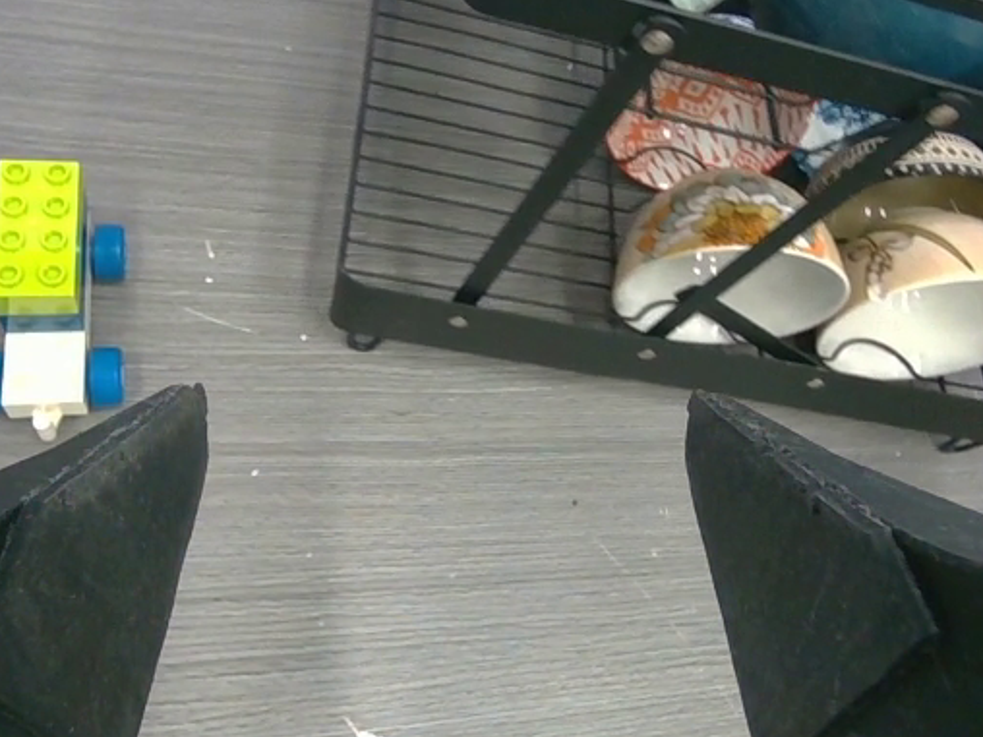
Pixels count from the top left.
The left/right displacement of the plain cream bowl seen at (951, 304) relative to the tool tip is 25.8 centimeters to the right.
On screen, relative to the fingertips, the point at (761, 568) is lower.
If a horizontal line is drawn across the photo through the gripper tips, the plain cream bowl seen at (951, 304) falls above it.
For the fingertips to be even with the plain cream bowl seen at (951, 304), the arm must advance 19.7 centimeters.
